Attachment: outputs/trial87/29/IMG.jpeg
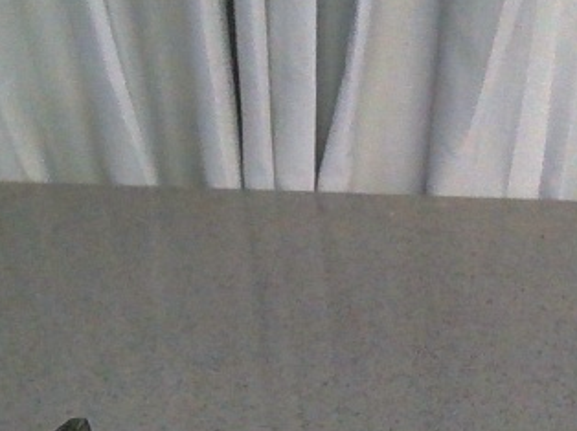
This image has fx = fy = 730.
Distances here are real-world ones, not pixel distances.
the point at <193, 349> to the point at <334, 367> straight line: 98 mm
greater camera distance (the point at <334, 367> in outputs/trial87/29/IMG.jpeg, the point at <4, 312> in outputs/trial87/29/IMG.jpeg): the point at <4, 312> in outputs/trial87/29/IMG.jpeg
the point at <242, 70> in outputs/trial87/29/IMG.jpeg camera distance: 635 mm
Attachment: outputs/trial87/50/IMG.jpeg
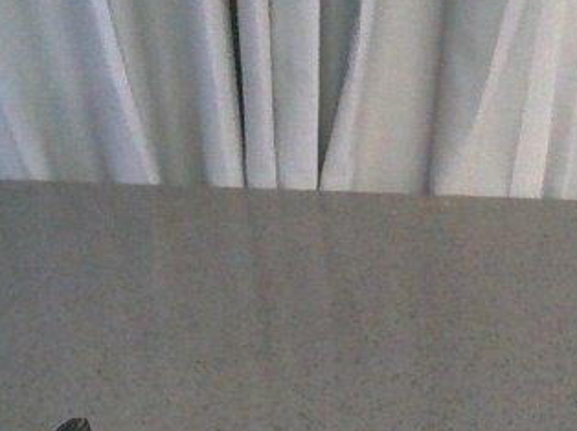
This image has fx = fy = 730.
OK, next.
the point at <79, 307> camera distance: 546 mm
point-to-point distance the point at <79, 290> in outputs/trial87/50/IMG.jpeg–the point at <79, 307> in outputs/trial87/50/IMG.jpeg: 24 mm
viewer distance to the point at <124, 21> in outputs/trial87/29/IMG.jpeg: 679 mm
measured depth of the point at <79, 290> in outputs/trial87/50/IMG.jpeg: 567 mm
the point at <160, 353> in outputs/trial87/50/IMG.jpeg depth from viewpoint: 486 mm
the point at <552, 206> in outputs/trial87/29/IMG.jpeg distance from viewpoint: 631 mm
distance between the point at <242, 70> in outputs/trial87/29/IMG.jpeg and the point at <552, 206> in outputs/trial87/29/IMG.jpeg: 293 mm
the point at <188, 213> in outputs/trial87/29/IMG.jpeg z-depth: 671 mm
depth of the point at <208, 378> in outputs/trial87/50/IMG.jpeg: 458 mm
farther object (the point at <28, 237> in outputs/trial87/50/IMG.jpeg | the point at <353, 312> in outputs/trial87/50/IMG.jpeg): the point at <28, 237> in outputs/trial87/50/IMG.jpeg
